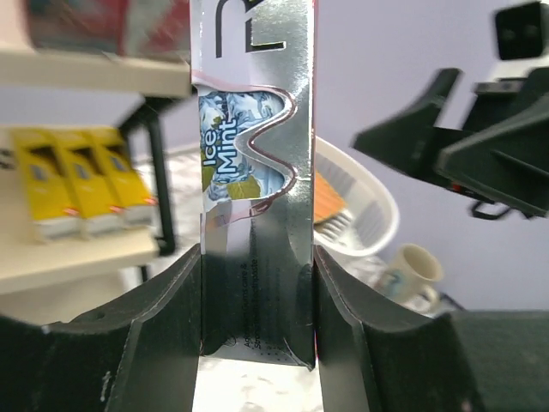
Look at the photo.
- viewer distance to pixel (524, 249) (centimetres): 69
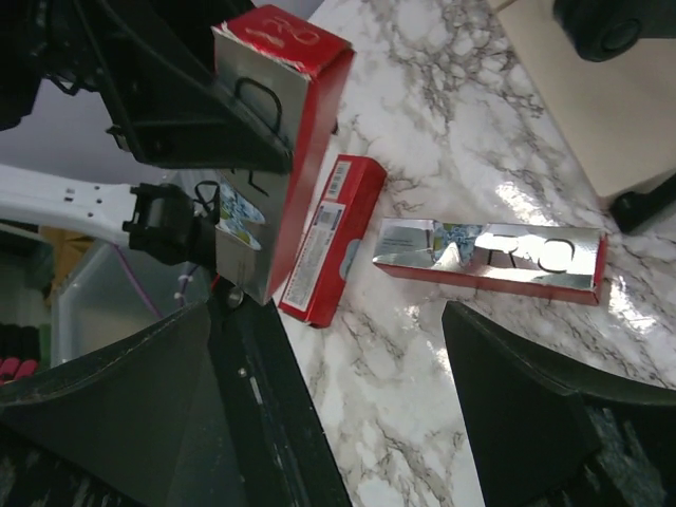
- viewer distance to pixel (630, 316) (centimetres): 30
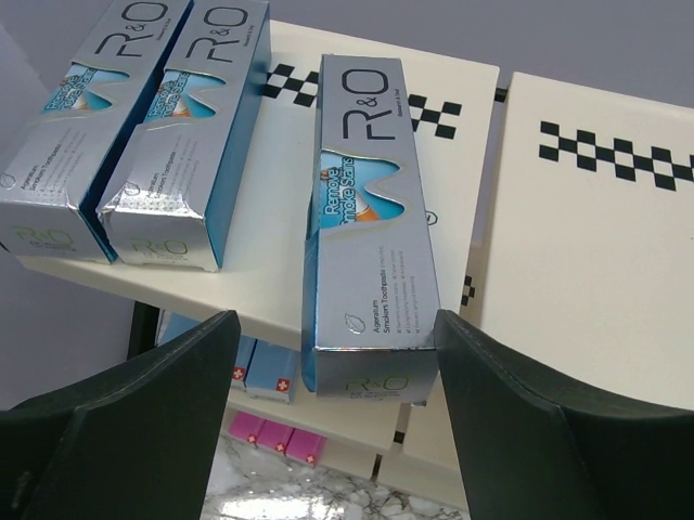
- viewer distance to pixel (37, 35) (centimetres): 40
